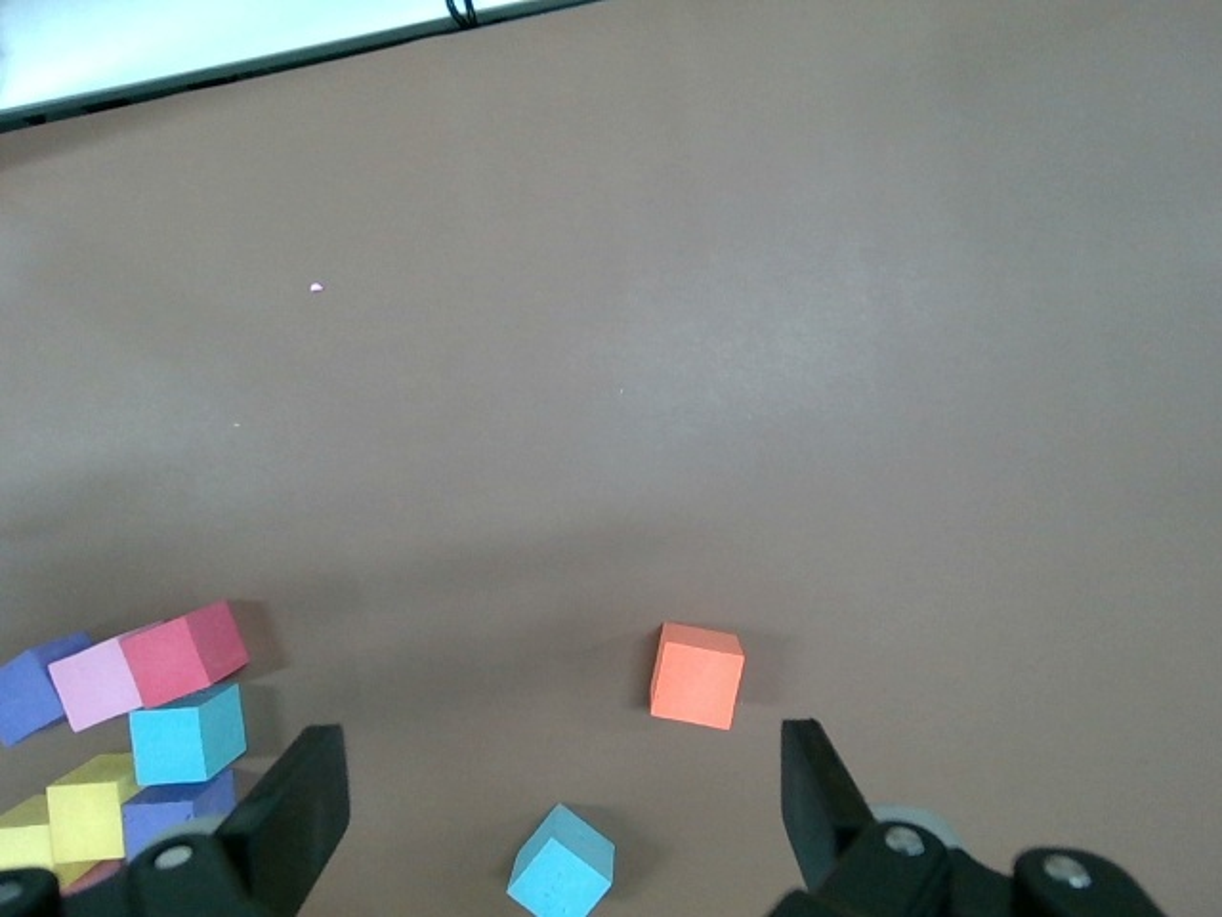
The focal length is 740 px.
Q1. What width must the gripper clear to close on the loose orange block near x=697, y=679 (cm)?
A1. 6.5 centimeters

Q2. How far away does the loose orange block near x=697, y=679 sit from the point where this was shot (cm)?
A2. 56.3 centimeters

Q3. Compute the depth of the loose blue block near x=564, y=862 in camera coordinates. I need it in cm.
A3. 57.5 centimeters

